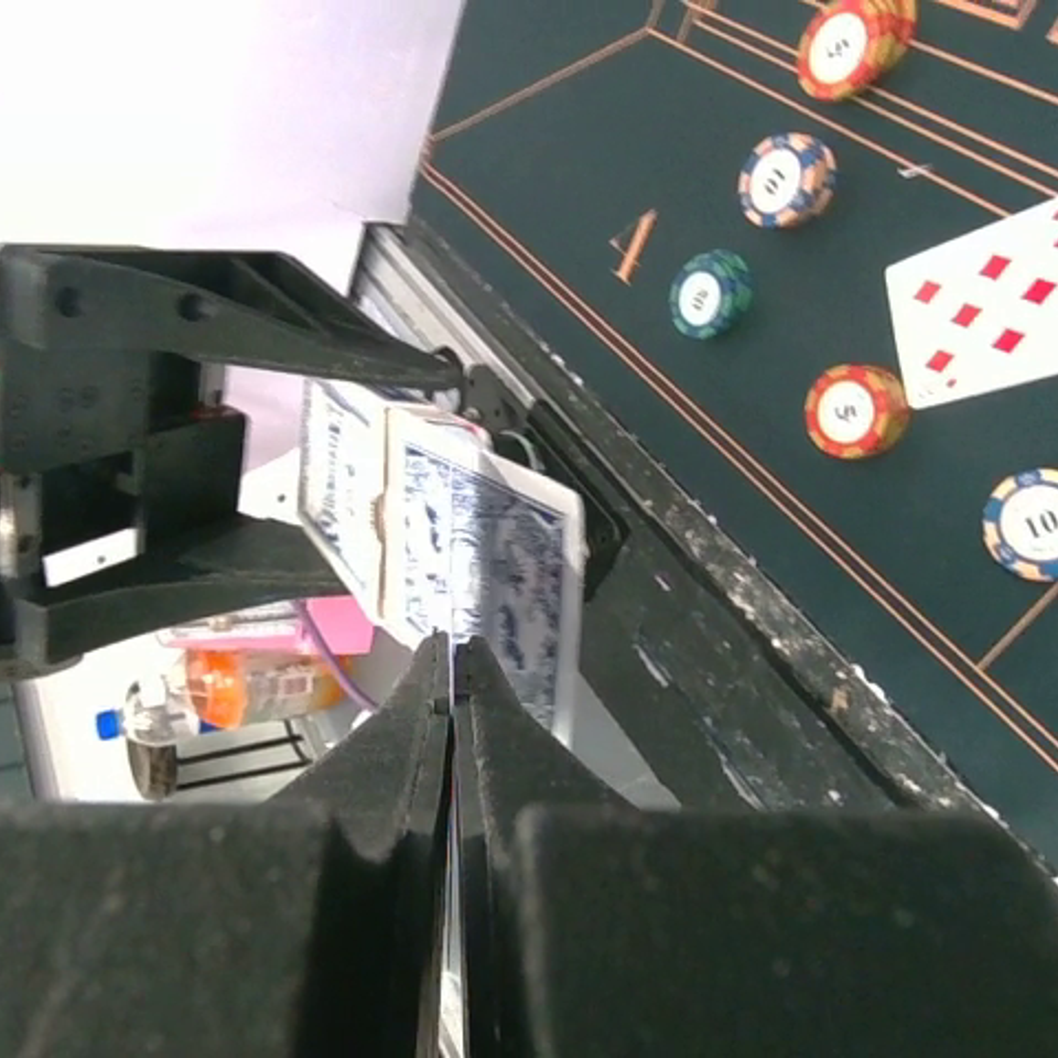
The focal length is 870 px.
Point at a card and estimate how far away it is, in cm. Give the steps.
Location: (1028, 298)
Edge pixels: (995, 224), (1037, 380)
Size in the image = √((1037 - 995)² + (380 - 224)²) = 162 px
Actual size ≈ 6.4 cm
Depth = focal length × actual size / size in the image = 870 × 6.4 / 162 = 34.4 cm
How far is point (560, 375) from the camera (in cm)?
57.8
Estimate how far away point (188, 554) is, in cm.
27.9
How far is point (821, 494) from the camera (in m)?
0.42
